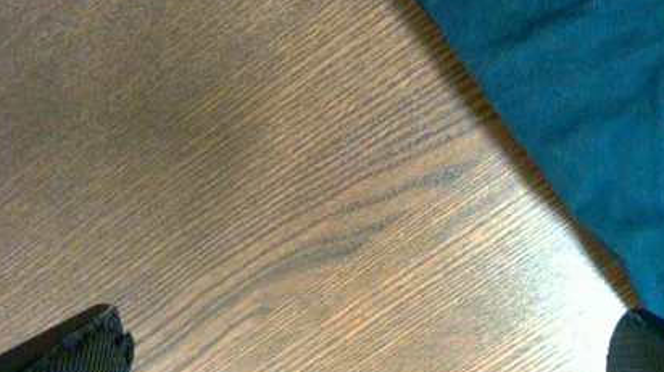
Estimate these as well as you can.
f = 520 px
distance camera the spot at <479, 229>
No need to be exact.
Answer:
21 centimetres
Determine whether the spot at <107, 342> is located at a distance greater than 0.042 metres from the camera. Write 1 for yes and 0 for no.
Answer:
1
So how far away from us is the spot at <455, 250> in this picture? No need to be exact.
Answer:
21 centimetres
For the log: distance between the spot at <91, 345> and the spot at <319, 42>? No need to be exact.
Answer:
15 centimetres
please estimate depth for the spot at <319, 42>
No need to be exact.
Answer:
20 centimetres
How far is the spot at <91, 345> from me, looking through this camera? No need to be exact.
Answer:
9 centimetres
